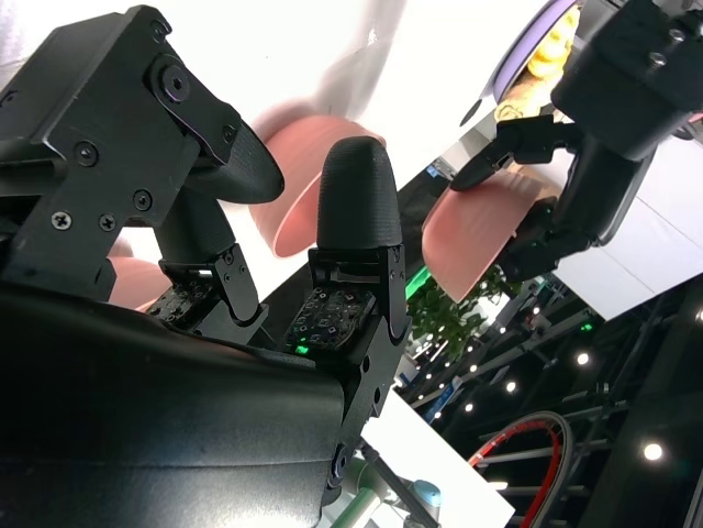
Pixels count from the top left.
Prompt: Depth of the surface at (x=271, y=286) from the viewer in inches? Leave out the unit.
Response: 23.1

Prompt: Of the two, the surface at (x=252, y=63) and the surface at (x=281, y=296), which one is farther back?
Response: surface at (x=281, y=296)

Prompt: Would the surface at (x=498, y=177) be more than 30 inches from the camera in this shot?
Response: no

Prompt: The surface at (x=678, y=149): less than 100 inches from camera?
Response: yes

